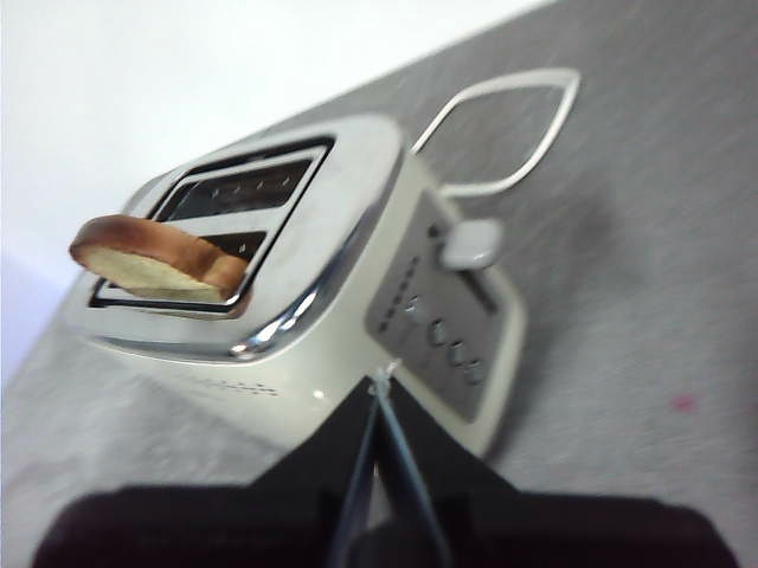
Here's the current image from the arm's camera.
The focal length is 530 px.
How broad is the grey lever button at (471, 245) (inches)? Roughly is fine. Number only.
1
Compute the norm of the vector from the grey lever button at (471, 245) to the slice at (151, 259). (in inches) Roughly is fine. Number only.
6
